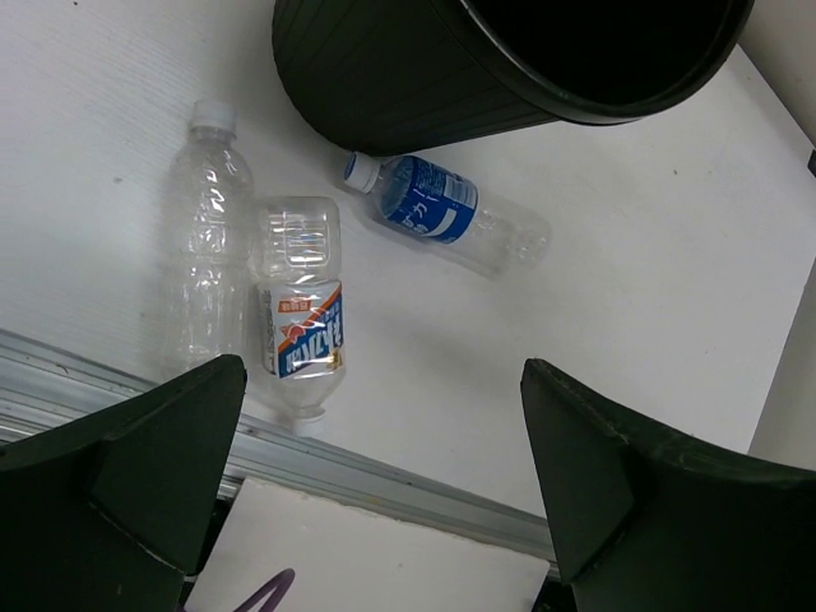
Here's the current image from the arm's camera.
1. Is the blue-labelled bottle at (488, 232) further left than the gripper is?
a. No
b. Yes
a.
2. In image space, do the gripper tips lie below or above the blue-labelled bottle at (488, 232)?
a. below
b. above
a.
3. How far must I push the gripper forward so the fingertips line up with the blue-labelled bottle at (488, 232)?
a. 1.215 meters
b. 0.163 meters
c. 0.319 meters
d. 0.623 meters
c.
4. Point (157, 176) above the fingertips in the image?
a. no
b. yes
b.
